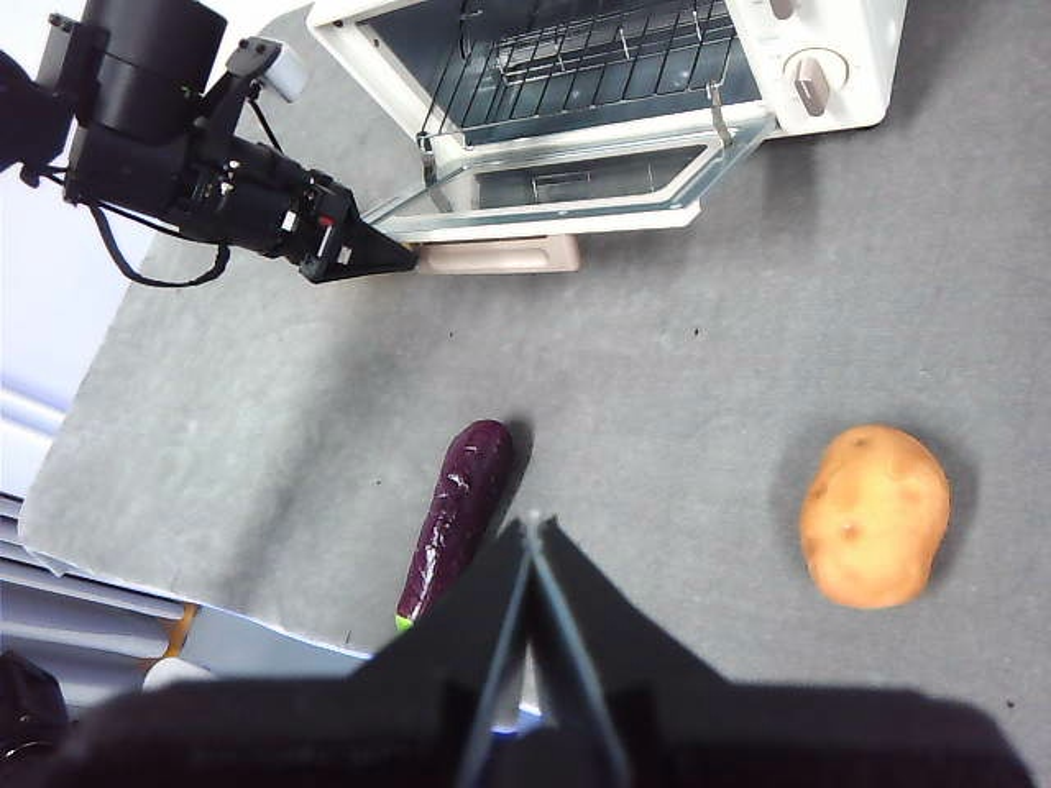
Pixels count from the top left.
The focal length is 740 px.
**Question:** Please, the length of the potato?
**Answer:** about 91 mm

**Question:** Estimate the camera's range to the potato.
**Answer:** about 348 mm

